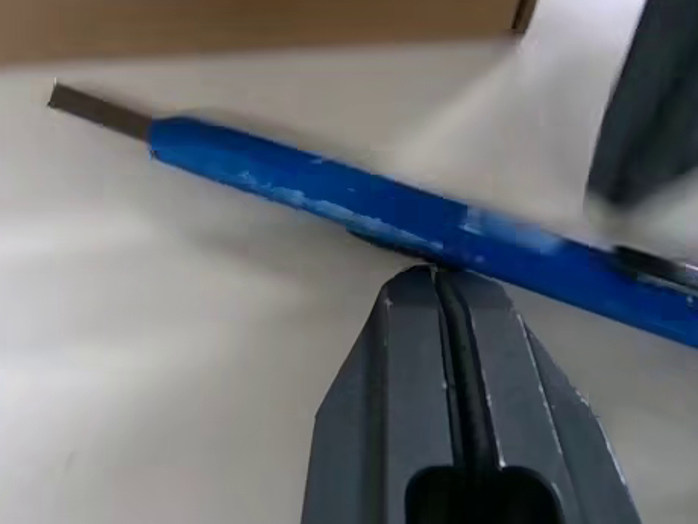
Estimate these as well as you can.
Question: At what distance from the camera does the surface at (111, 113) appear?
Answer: 12.1 centimeters

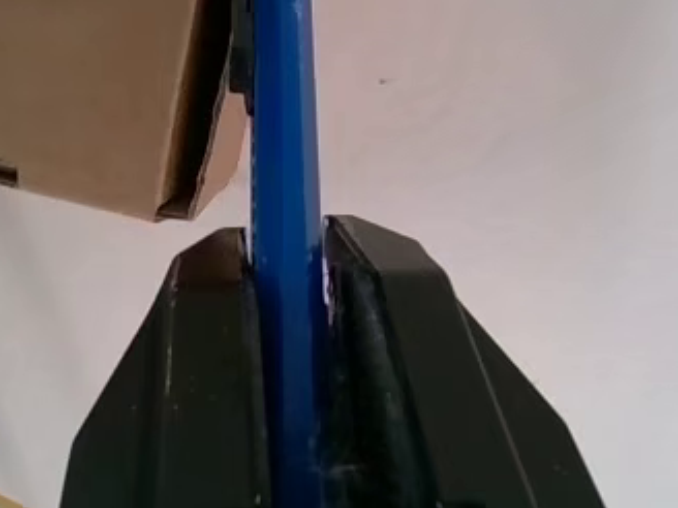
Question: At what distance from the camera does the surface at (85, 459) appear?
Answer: 6.2 centimeters

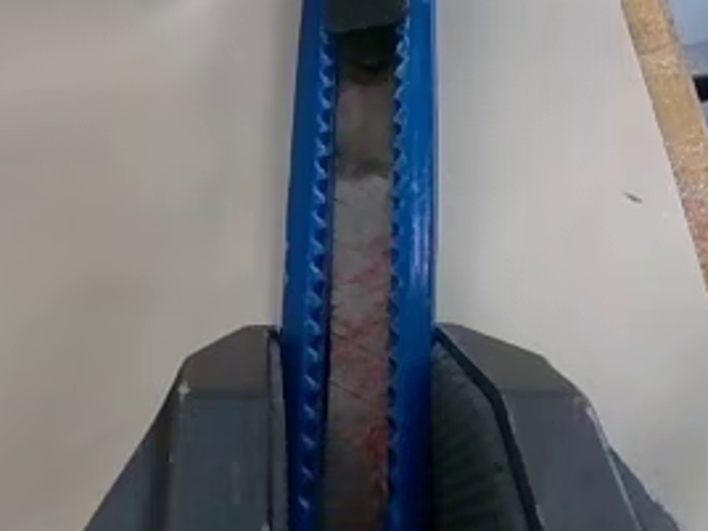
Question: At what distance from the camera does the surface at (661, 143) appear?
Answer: 12.7 centimeters

